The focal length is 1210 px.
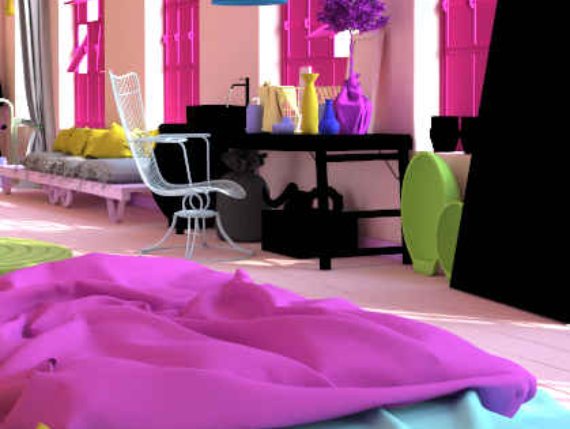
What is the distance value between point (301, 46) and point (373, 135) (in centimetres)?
196

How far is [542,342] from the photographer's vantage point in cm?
536

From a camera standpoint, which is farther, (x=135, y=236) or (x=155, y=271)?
(x=135, y=236)

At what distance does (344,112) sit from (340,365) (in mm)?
4587

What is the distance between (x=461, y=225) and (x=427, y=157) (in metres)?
0.66

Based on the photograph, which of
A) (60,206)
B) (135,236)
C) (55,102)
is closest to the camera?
(135,236)

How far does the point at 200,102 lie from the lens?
10407 mm

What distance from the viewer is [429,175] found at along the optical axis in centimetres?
741

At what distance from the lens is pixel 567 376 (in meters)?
4.72

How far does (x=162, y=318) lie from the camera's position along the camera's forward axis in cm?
344

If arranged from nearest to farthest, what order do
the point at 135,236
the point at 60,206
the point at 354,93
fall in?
1. the point at 354,93
2. the point at 135,236
3. the point at 60,206

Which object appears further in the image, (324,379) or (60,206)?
(60,206)

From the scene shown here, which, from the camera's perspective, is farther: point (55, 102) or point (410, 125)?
point (55, 102)

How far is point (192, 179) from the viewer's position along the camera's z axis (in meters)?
9.45

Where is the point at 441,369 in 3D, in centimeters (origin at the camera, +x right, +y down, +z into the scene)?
(41, 41, 336)

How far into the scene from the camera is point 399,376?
326cm

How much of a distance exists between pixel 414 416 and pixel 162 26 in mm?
8741

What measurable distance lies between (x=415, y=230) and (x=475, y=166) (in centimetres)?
84

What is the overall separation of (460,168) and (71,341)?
4396 millimetres

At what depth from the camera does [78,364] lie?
2860 mm

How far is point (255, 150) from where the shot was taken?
8.85 meters

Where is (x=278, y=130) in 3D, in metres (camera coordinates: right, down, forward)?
(-0.05, -0.56, 8.07)

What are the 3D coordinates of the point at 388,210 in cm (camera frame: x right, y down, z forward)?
(63, -3, 764)
